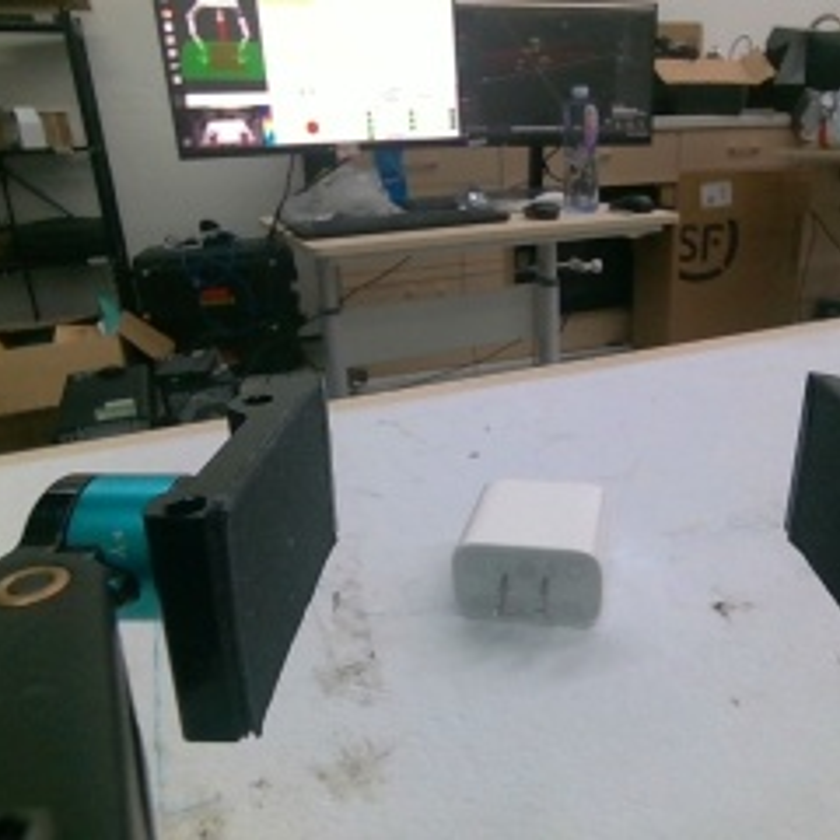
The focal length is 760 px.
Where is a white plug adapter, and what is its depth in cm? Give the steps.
Position in the image: (526, 561)
Edge pixels: (453, 553), (600, 553)
Apparent size = 600 − 453 = 147 px
True size ≈ 4.6 cm
Distance = focal length × true size / apparent size = 760 × 4.6 / 147 = 23.8 cm
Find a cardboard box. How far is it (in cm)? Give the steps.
Position in the image: (722, 271)
Edge pixels: (638, 259), (799, 259)
Apparent size = 799 − 638 = 161 px
True size ≈ 62.4 cm
Distance = focal length × true size / apparent size = 760 × 62.4 / 161 = 294.6 cm
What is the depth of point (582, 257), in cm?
265.0
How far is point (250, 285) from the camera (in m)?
2.791
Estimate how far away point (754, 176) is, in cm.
271.3
